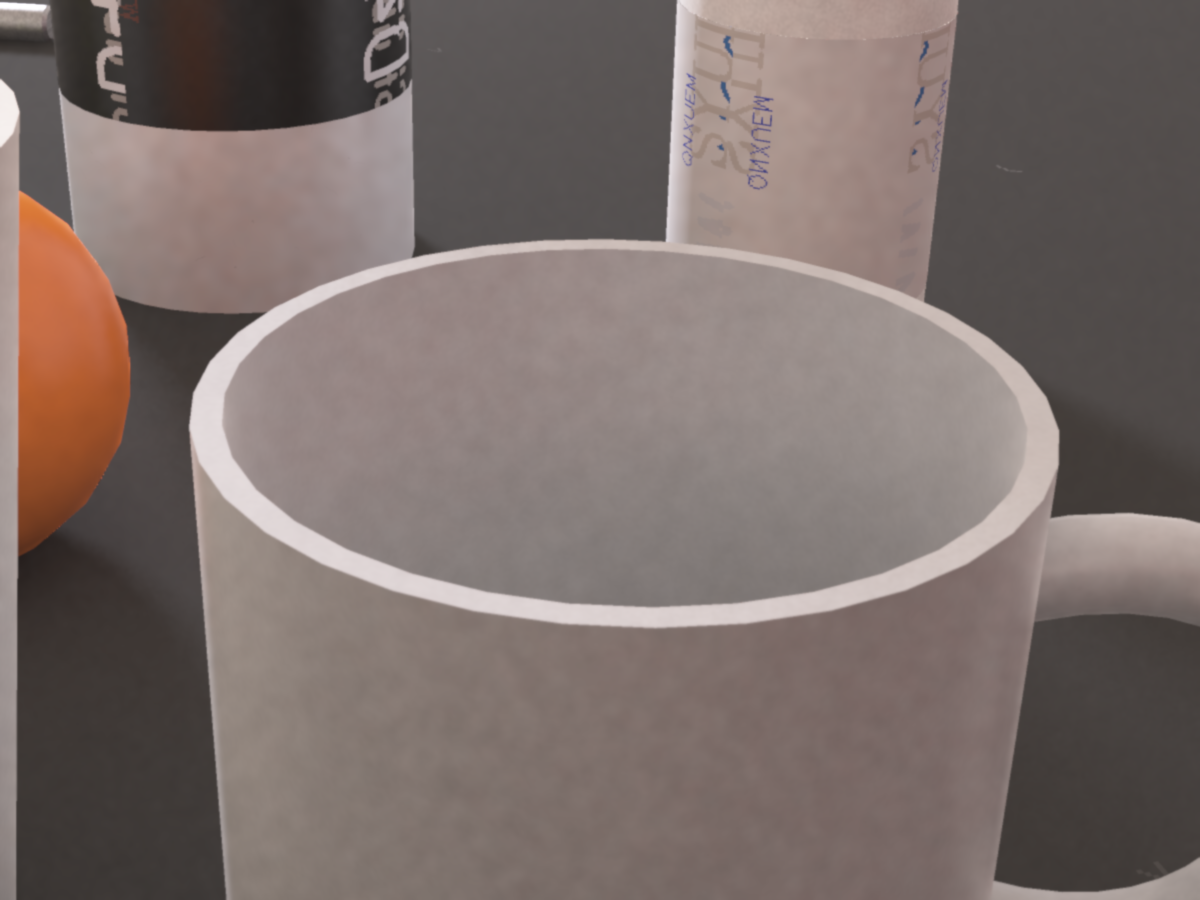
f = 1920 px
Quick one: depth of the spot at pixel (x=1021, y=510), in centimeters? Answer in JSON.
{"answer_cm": 17.1}

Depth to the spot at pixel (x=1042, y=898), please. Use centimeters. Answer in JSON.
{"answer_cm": 21.2}

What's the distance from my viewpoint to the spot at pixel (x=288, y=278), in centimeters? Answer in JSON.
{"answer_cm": 40.7}

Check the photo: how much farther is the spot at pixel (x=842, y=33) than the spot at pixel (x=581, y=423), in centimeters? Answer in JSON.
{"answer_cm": 11.4}

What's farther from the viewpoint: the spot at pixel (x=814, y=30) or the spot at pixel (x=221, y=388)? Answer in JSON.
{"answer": "spot at pixel (x=814, y=30)"}

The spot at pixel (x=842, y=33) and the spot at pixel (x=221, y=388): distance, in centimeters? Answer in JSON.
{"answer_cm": 19.2}

